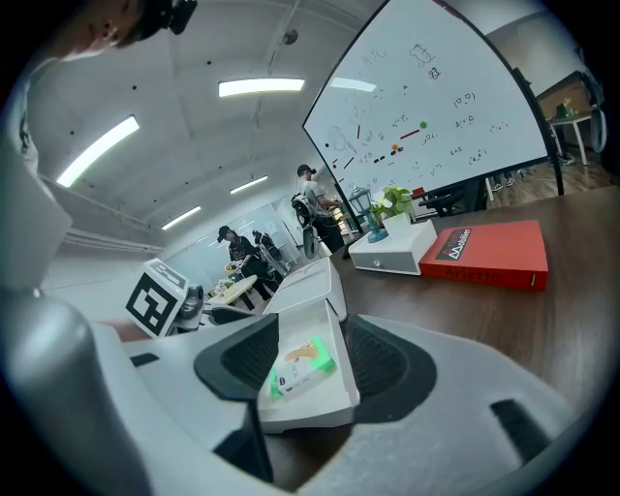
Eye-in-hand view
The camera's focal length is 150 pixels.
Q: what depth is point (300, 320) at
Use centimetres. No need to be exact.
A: 32 centimetres.
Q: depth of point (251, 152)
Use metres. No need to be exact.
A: 3.87 metres.
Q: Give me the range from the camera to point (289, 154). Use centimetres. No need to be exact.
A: 474 centimetres.
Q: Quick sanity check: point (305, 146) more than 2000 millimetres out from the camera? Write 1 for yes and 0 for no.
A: 1
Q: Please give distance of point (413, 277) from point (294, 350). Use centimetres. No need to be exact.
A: 31 centimetres.
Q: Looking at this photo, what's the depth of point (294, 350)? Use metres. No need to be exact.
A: 0.25 metres.
